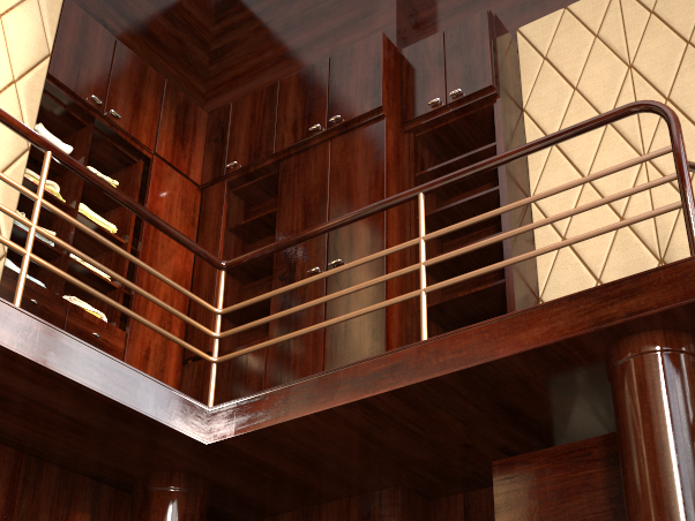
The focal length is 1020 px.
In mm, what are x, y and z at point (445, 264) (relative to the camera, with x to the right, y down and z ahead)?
(479, 20, 5016)

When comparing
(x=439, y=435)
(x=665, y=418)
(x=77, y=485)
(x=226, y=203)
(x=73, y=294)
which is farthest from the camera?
(x=226, y=203)

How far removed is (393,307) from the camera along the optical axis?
4771 millimetres

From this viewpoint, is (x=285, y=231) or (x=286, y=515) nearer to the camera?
(x=286, y=515)

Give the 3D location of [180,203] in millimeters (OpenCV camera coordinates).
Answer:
(-913, -310, 5760)

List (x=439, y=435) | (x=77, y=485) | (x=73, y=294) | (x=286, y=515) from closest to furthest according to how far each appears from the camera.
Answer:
(x=439, y=435) < (x=77, y=485) < (x=286, y=515) < (x=73, y=294)

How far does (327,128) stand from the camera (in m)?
5.53

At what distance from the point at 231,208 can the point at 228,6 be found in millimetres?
1990

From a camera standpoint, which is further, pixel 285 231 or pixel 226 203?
pixel 226 203

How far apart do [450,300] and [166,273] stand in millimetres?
1586

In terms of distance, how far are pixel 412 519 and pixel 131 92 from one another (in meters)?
2.81

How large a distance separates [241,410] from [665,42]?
279cm

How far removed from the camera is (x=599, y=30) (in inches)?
212

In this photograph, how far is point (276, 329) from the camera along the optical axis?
16.7 feet

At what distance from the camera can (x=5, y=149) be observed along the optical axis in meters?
4.75

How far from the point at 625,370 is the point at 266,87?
337 centimetres

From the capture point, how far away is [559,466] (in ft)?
12.0

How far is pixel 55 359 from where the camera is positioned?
11.8 feet

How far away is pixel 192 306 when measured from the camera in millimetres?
5508

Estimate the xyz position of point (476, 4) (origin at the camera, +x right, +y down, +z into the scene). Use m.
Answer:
(0.76, -1.51, 6.09)

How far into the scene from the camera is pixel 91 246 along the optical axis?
5.44 meters

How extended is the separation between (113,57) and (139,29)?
2.88 ft

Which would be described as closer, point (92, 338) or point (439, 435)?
point (439, 435)
